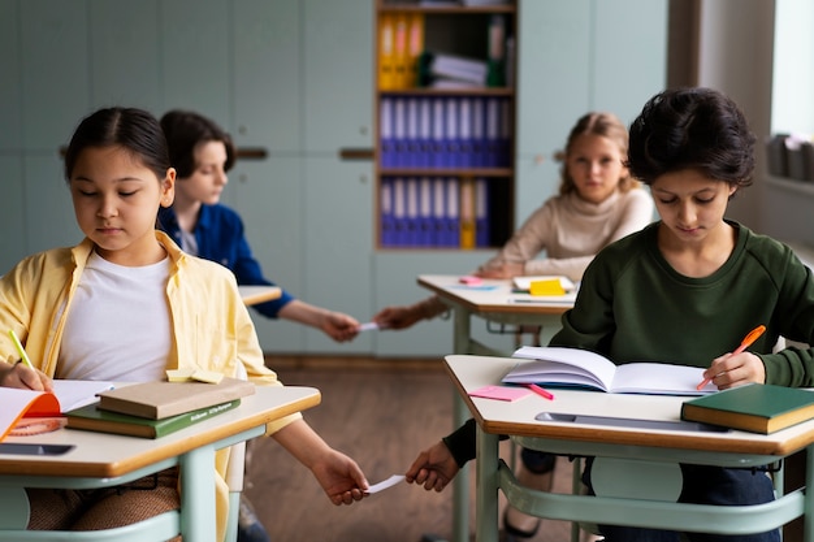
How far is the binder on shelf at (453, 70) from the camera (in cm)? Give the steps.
Edges: (419, 66), (487, 74)
Physical size: about 34.0 cm
Size in the image = sqrt((487 - 419)^2 + (74 - 66)^2) = 68 px
Focal length: about 1080 px
Depth = focal length * physical size / size in the image = 1080 * 34.0 / 68 = 540.0 cm
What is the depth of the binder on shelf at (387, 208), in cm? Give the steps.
Edges: (387, 178), (387, 246)
Physical size: about 34.2 cm
Size in the image = 246 - 178 = 68 px
Depth = focal length * physical size / size in the image = 1080 * 34.2 / 68 = 543.2 cm
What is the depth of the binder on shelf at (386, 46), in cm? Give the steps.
Edges: (386, 12), (385, 90)
Physical size: about 38.6 cm
Size in the image = sqrt((386 - 385)^2 + (90 - 12)^2) = 78 px
Depth = focal length * physical size / size in the image = 1080 * 38.6 / 78 = 534.5 cm
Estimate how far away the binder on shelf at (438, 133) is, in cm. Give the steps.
Edges: (437, 98), (437, 168)
Physical size: about 35.1 cm
Size in the image = 168 - 98 = 70 px
Depth = focal length * physical size / size in the image = 1080 * 35.1 / 70 = 541.5 cm
